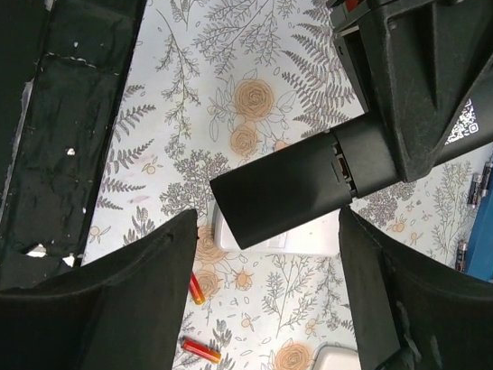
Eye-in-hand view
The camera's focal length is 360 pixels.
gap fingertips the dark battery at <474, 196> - 38 centimeters
